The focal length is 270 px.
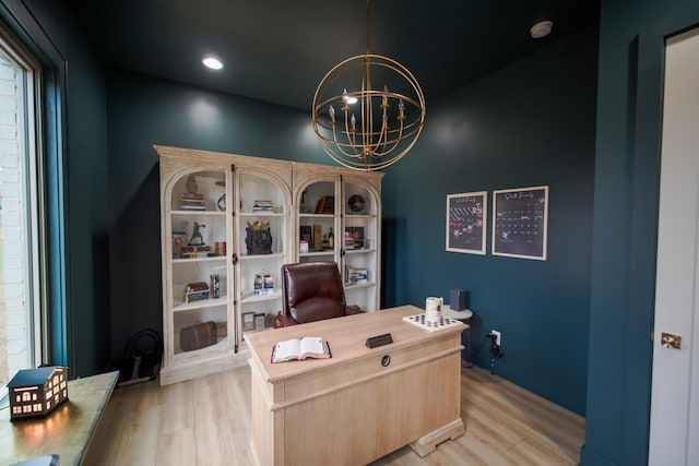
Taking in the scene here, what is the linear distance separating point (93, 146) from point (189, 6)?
136 cm

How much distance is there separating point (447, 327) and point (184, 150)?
2611 millimetres

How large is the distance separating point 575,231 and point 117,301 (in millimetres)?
4043

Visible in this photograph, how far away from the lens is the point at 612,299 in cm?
148

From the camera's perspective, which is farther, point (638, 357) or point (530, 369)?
point (530, 369)

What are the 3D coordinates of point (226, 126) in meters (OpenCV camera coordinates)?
(-1.39, -1.21, 3.07)

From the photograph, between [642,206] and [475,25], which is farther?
[475,25]

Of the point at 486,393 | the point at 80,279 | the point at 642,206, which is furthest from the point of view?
the point at 486,393

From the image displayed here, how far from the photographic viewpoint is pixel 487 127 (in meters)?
2.64

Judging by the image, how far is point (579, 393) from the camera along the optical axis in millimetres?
2047

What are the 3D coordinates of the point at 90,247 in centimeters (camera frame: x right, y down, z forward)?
(-203, 11, 213)

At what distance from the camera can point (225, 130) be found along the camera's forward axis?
3.06 metres

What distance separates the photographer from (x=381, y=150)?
4.35 metres

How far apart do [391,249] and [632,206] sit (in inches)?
106

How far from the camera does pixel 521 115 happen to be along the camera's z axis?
239 centimetres

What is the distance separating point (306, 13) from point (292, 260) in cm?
218

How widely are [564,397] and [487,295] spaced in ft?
3.02

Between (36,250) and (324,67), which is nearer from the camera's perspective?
(36,250)

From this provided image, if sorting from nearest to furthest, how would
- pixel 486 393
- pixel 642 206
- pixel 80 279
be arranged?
pixel 642 206 < pixel 80 279 < pixel 486 393

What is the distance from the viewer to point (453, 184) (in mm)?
2969

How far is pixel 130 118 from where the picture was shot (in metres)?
2.64

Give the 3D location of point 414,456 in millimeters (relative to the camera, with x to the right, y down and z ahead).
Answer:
(401, 1381, 1676)

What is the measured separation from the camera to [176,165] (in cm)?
245
